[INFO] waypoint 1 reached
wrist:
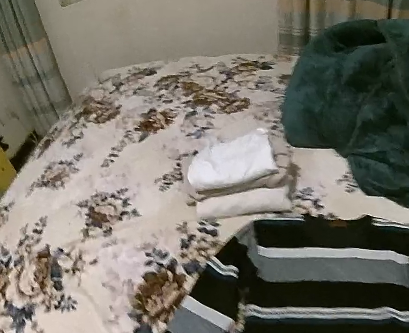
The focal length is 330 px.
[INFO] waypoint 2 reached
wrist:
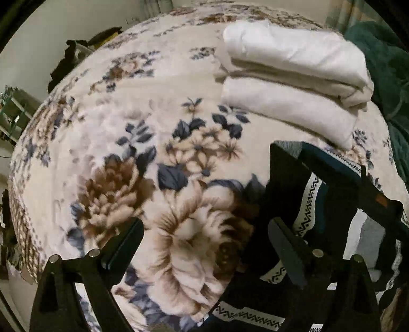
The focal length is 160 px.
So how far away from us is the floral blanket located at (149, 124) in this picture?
About 242 mm
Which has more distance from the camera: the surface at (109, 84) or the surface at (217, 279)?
The surface at (109, 84)
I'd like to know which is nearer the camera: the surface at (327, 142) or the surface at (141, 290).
The surface at (141, 290)
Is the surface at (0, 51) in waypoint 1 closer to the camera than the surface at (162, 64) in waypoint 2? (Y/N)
N
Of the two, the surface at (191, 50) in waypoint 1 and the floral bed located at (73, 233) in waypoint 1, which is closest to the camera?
The floral bed located at (73, 233) in waypoint 1
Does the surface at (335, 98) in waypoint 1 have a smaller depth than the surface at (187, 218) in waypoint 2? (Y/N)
N
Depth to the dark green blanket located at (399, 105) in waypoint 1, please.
About 931 mm
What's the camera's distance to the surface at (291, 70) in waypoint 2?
About 184 mm
